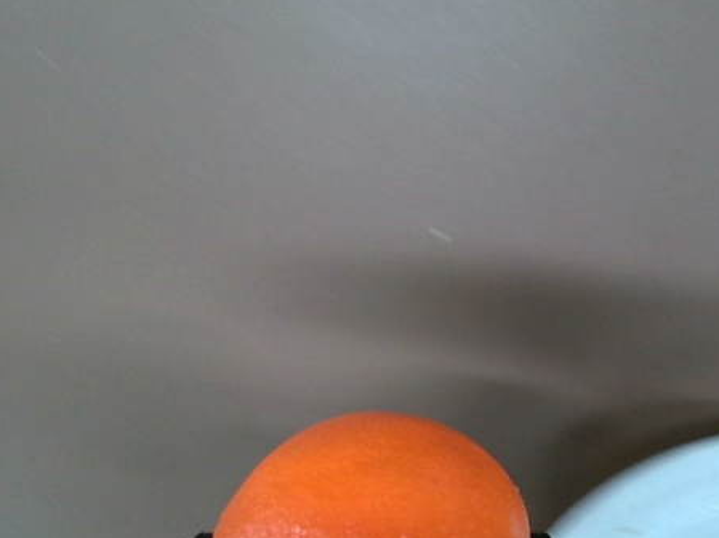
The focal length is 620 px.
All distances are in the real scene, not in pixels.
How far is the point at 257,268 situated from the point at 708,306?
189 mm

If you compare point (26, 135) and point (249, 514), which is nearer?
point (249, 514)

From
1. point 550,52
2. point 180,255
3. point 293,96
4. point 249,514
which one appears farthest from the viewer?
point 180,255

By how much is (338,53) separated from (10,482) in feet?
0.86

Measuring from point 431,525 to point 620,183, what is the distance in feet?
0.57

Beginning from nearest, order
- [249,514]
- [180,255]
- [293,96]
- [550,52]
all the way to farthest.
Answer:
[249,514] → [550,52] → [293,96] → [180,255]

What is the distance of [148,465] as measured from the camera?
301 mm

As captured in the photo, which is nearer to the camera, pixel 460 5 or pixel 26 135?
pixel 460 5

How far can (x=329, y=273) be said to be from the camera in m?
0.27

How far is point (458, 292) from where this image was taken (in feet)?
0.85

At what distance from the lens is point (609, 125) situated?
237 mm

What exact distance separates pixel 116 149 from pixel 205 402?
117mm

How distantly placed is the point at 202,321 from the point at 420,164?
0.388ft

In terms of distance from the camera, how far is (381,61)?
248 millimetres

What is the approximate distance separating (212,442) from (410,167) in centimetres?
15.7

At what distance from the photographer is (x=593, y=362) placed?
0.833ft

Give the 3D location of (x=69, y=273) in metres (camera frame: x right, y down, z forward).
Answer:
(-0.129, 0.002, 0.289)

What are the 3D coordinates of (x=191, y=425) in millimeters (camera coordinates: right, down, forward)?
(-78, 73, 292)

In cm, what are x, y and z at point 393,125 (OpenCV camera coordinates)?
(1.4, -5.6, 25.2)

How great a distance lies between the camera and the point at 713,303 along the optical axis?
0.789ft

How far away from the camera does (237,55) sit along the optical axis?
25.8 cm

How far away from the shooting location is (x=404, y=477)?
122mm

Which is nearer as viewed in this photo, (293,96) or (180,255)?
(293,96)
